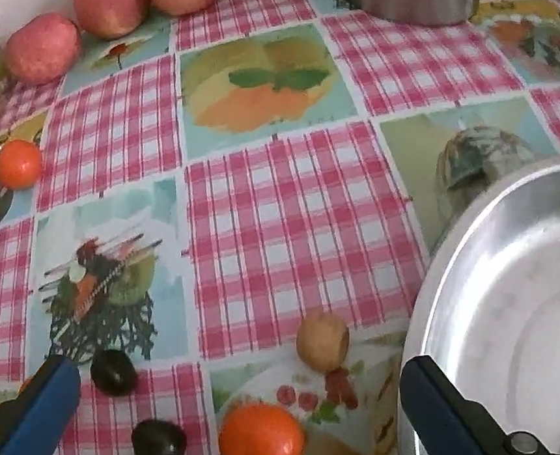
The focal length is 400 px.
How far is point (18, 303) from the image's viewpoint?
229 mm

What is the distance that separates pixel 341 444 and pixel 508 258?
4.93 inches

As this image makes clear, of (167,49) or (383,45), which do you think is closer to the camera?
(383,45)

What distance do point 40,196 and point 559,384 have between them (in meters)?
0.360

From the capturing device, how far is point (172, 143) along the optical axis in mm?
262

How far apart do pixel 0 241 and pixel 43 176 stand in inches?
2.46

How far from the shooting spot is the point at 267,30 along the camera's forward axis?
303 mm

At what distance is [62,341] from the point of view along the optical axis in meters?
0.211

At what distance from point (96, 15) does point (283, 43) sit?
0.611 ft

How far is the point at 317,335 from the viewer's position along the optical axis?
16.9 centimetres

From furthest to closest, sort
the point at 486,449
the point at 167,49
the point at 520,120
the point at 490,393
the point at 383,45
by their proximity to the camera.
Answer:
the point at 167,49 > the point at 383,45 > the point at 520,120 > the point at 490,393 > the point at 486,449

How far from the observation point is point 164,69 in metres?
0.299

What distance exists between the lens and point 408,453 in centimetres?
13.1

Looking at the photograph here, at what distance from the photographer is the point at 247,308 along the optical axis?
0.665 feet

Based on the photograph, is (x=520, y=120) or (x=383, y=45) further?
(x=383, y=45)

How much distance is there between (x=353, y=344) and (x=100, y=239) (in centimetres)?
16.8

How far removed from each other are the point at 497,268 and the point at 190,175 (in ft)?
0.620

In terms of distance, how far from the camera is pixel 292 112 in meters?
0.256

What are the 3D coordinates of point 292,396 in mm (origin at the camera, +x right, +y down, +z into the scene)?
(7, 80, 179)

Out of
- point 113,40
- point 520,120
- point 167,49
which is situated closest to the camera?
point 520,120

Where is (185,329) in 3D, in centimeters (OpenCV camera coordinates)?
(-4.9, 5.4, 20.3)

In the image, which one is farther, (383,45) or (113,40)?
(113,40)

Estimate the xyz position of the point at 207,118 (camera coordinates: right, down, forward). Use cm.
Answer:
(-4.9, -7.5, 26.5)
